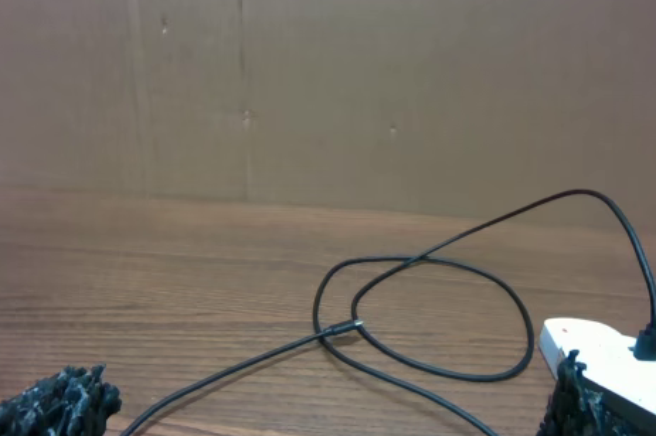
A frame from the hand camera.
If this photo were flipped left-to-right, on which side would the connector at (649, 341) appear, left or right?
left
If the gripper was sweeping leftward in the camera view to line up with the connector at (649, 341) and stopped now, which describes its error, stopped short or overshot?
overshot
